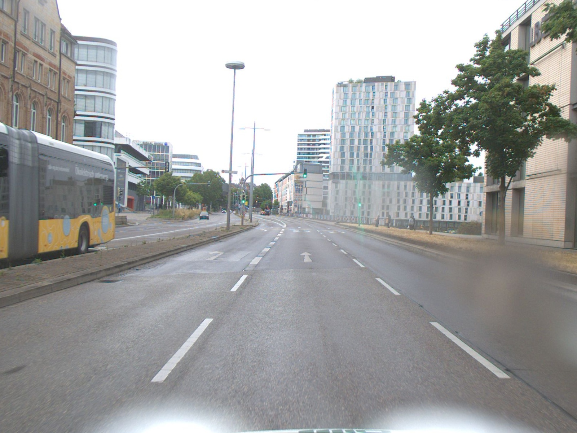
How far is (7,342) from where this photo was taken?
6.89 m

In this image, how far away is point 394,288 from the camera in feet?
41.4

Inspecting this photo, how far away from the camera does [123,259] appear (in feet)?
52.9

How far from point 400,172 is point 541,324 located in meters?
37.2

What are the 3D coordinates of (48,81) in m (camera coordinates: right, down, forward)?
(-19.50, -10.46, 48.35)

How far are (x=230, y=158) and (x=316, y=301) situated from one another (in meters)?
35.1

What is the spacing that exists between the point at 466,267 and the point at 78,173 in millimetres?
12392

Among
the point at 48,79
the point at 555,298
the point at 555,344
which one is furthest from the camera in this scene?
the point at 48,79

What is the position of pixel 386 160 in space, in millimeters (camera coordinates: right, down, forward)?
(7396, -4001, 43652)

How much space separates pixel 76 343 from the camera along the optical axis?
270 inches

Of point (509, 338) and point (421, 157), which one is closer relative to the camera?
point (509, 338)

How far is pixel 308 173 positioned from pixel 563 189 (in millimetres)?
32074

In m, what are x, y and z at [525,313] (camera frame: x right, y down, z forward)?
(3.89, 1.51, 9.39)

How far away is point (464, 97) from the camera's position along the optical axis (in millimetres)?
27766

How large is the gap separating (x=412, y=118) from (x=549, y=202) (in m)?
12.8

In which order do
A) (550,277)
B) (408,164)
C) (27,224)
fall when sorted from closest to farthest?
(550,277) < (27,224) < (408,164)

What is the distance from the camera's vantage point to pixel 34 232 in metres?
15.2

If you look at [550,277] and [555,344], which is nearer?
[555,344]

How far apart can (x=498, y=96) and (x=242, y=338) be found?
20.9m

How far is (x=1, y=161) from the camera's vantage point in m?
13.6

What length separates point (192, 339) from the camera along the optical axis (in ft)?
23.8

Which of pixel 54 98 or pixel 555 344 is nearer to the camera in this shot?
pixel 555 344

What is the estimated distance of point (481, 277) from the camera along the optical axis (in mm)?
14886
